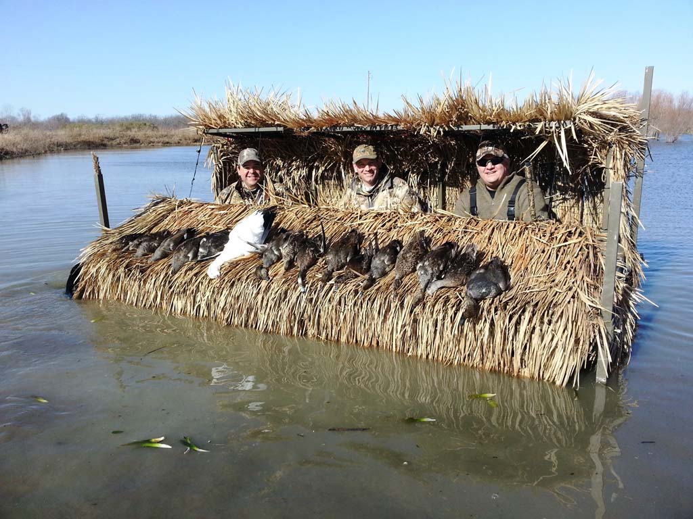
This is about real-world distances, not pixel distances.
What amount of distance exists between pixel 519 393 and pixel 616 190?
1.84 metres

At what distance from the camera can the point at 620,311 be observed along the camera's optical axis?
189 inches

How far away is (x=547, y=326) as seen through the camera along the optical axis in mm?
4543

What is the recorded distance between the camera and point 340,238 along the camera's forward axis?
604 centimetres

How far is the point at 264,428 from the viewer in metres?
4.05

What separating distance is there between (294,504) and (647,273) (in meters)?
7.04

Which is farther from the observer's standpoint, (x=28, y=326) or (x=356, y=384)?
(x=28, y=326)

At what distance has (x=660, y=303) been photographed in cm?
678

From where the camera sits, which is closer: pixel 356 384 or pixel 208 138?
pixel 356 384

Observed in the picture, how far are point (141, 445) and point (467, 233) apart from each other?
360 cm

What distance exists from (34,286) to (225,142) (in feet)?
11.4

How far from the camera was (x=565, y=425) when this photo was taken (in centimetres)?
408

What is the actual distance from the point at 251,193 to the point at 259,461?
491 centimetres

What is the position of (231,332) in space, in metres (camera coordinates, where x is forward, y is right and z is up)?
(6.02, -1.29, -0.82)

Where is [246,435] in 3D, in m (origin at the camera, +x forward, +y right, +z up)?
(3.95, -0.73, -1.29)

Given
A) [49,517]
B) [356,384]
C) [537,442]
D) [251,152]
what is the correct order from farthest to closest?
[251,152] → [356,384] → [537,442] → [49,517]

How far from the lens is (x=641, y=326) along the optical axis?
239 inches

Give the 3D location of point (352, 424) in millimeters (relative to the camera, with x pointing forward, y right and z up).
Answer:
(4125, 44, -1264)

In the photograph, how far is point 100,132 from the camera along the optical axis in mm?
53031

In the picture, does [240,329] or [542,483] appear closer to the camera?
[542,483]

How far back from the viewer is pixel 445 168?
774 centimetres

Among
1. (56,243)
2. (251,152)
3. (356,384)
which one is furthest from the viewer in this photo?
(56,243)

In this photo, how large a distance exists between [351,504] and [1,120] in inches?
3260
